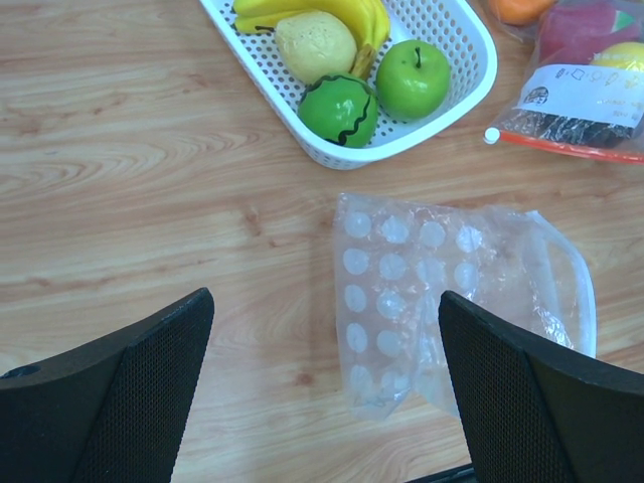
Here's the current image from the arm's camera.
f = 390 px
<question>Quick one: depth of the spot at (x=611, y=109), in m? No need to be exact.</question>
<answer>0.40</answer>
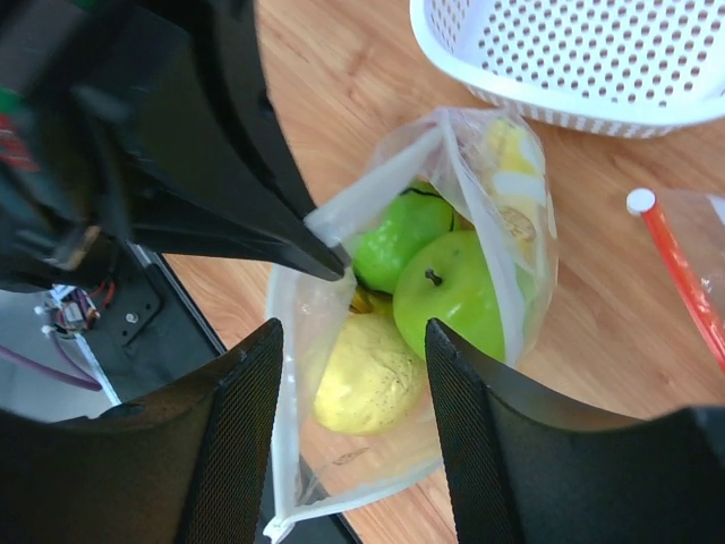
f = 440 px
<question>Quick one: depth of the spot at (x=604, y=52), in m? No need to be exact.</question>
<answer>0.34</answer>
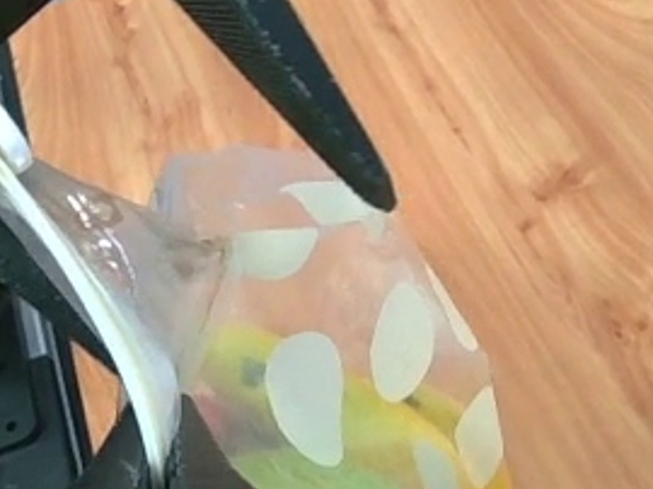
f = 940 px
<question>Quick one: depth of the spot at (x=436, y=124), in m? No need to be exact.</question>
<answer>0.56</answer>
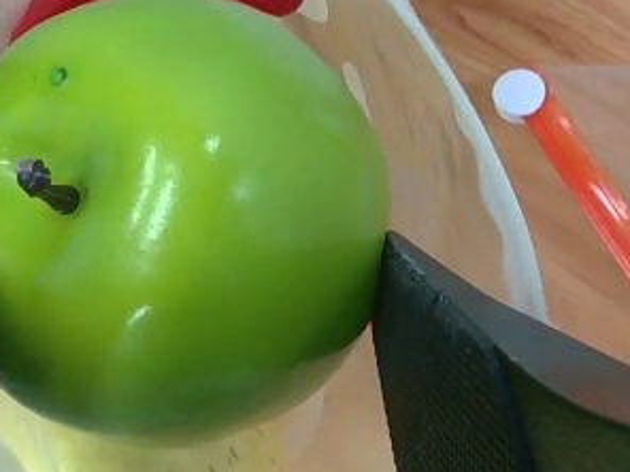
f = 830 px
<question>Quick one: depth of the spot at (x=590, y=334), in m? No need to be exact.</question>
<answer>0.31</answer>
